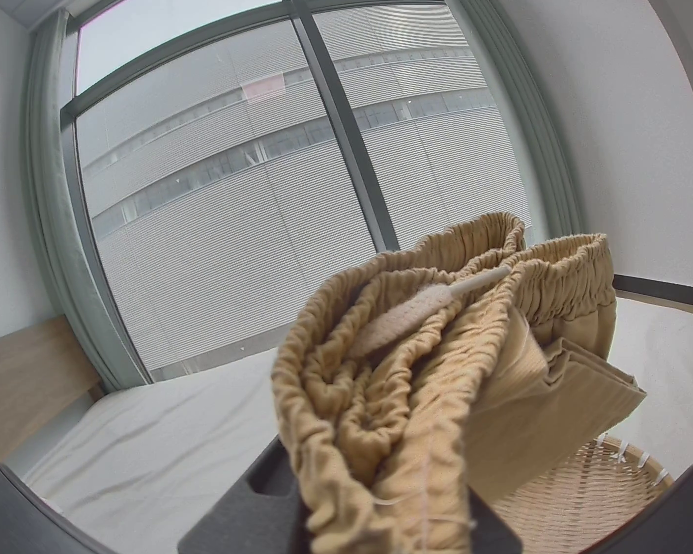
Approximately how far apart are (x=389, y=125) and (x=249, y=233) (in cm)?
79.6

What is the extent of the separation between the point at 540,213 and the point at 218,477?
153.2cm

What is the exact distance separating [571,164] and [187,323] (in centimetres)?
208.1

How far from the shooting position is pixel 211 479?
0.396 m

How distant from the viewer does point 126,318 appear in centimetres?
106.0

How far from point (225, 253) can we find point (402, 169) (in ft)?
2.886

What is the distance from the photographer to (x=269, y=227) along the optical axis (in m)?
1.095

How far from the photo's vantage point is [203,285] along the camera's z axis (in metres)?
1.090

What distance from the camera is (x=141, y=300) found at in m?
1.061

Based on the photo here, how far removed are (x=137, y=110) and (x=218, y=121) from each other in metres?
0.479

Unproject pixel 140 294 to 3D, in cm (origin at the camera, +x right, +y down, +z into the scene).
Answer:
(-102.2, 9.8, 105.7)

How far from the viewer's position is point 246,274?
111.0 centimetres

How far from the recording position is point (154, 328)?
1085mm

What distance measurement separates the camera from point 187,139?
38.32 inches

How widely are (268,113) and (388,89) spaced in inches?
22.45

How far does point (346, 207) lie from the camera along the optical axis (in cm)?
112.9

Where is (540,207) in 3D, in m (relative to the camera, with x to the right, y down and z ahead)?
(0.950, -0.333, 1.031)

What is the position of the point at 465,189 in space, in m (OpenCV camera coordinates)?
(0.558, -0.408, 1.091)
